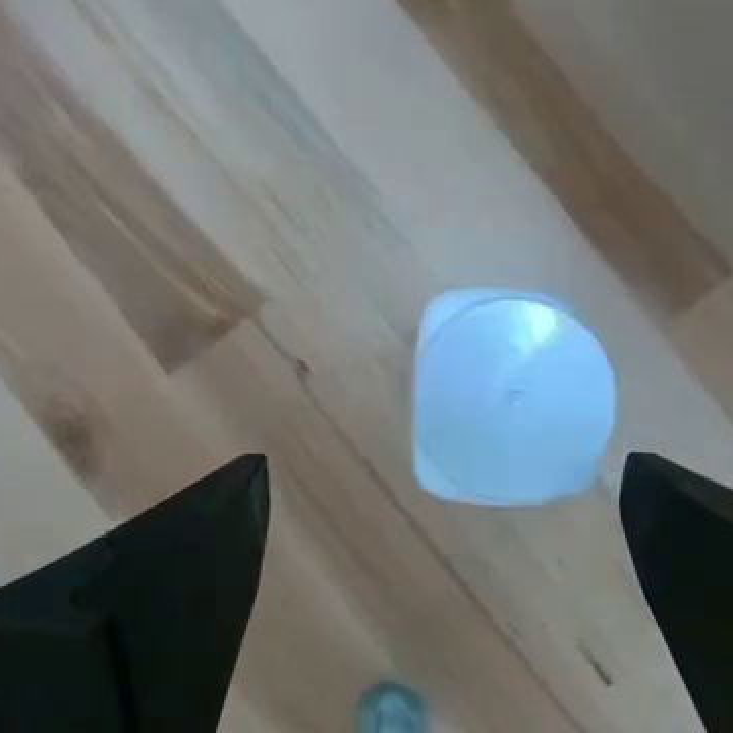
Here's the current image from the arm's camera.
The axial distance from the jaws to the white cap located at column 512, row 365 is 2 centimetres.
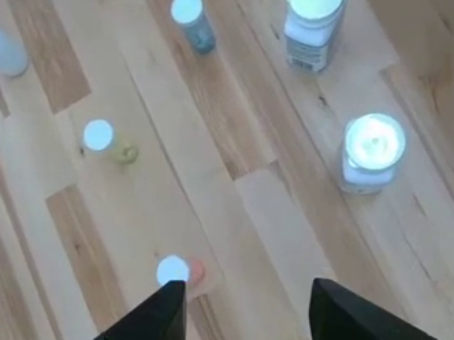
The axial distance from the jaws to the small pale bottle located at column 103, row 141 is 27 centimetres.
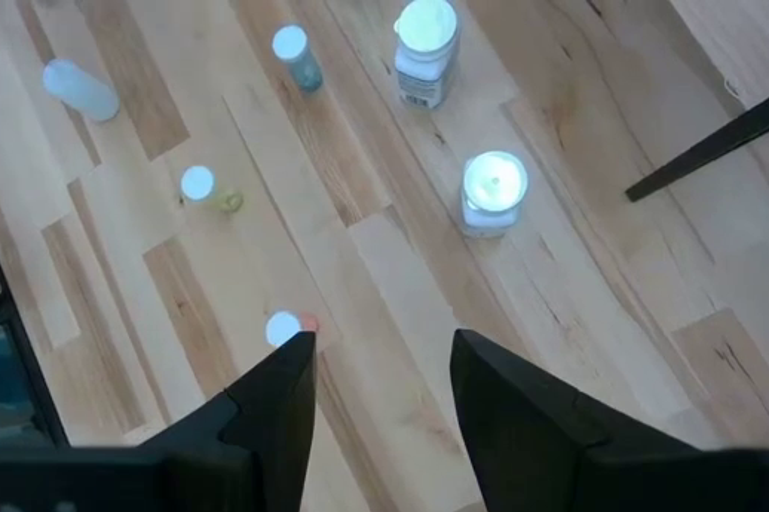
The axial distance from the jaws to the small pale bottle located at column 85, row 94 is 35 centimetres.
